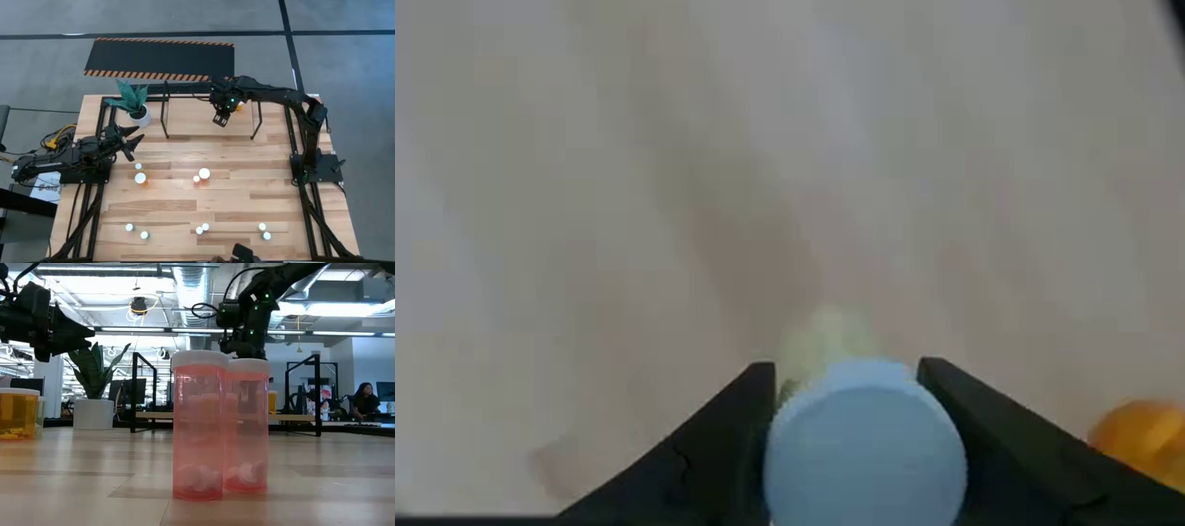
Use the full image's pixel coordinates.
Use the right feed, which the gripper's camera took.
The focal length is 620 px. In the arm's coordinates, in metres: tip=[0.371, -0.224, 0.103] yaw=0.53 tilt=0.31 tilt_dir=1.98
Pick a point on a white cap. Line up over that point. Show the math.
White cap: pixel (868, 467)
Spot straight below the gripper: (847, 388)
Gap right in the picture ≈ -0.001 m
Gap up in the picture ≈ -0.004 m
Picture right, in the arm's axes = (cos(yaw), sin(yaw)) = (cos(0.53), sin(0.53)) = (0.863, 0.506)
Picture up, in the arm's axes = (-sin(yaw), cos(yaw)) = (-0.506, 0.863)
Move = gap right × picture right + gap up × picture up = -0.001 × (0.863, 0.506) + (-0.004) × (-0.506, 0.863) = (0.001, -0.004) m
Goal = tip + move = (0.371, -0.224) + (0.001, -0.004) = (0.372, -0.228) m
Distance to move = √(0.001² + (-0.004)²) = 0.004 m
Lined up to begin with (within 0.02 m)? 0.004 < 0.02, so yes
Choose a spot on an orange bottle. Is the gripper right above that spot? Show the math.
Orange bottle: pixel (1183, 451)
Spot straight below the gripper: (847, 388)
Gap right in the picture ≈ 0.100 m
Gap up in the picture ≈ -0.031 m
Picture right, in the arm's axes = (cos(yaw), sin(yaw)) = (cos(0.53), sin(0.53)) = (0.863, 0.506)
Picture up, in the arm's axes = (-sin(yaw), cos(yaw)) = (-0.506, 0.863)
Move = gap right × picture right + gap up × picture up = 0.100 × (0.863, 0.506) + (-0.031) × (-0.506, 0.863) = (0.102, 0.024) m
Goal = tip + move = (0.371, -0.224) + (0.102, 0.024) = (0.473, -0.200) m
Distance to move = √(0.102² + 0.024²) = 0.105 m
Lined up (within 0.02 m)? 0.105 ≥ 0.02, so no
